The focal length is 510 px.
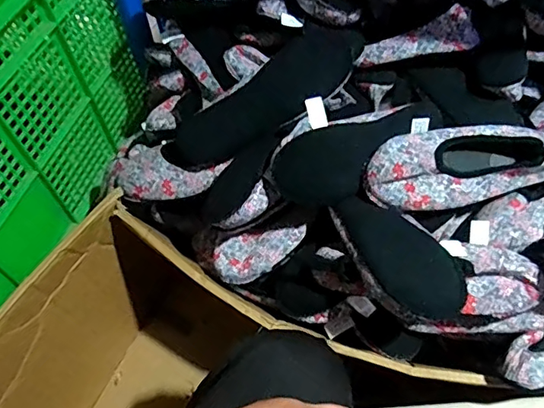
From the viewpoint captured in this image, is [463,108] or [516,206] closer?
[516,206]

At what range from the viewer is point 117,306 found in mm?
836

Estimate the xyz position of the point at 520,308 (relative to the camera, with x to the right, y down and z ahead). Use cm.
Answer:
(27.1, 11.4, 54.4)

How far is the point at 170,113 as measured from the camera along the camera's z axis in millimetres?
810

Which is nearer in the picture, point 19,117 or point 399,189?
point 399,189

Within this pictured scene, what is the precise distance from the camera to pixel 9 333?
657 mm

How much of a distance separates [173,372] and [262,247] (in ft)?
1.266

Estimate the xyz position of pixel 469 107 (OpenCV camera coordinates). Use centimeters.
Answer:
(27.4, -13.4, 70.4)

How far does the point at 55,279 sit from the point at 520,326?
23.14 inches

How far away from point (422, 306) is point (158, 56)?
56.5cm

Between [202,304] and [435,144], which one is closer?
[435,144]

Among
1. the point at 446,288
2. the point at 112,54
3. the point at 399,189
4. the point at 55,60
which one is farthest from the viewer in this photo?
the point at 112,54

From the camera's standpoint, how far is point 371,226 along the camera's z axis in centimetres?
58.1

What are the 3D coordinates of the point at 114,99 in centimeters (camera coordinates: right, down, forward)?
(-28.0, -18.6, 93.4)

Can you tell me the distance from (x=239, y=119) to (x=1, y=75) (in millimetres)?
308

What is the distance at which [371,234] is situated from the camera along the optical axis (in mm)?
574

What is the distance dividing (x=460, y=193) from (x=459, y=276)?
0.123 m

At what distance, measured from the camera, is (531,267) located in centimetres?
54.9

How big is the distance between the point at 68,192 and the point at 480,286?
2.186 feet

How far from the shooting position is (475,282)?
562mm

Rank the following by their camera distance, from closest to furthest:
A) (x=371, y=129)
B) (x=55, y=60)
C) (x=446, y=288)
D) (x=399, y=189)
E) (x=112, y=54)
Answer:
(x=446, y=288)
(x=399, y=189)
(x=371, y=129)
(x=55, y=60)
(x=112, y=54)

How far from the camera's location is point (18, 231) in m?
0.749

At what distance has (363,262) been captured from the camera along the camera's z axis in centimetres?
56.1
